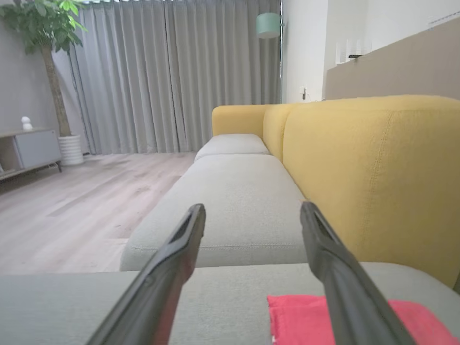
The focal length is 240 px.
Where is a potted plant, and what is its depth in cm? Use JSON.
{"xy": [41, 20], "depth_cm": 228.4}
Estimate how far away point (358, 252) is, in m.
0.572
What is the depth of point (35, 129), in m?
2.264
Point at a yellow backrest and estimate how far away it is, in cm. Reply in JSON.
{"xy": [276, 144], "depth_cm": 170.8}
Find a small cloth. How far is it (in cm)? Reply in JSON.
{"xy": [297, 312], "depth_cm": 26.4}
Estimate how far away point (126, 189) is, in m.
2.004
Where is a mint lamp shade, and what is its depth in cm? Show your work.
Position in the image: (267, 19)
Endpoints: (256, 25), (280, 25)
Apparent span = 280 - 256 = 24 px
True span ≈ 27.7 cm
Distance from the camera = focal length · true span / apparent span = 240 · 27.7 / 24 = 277.0 cm
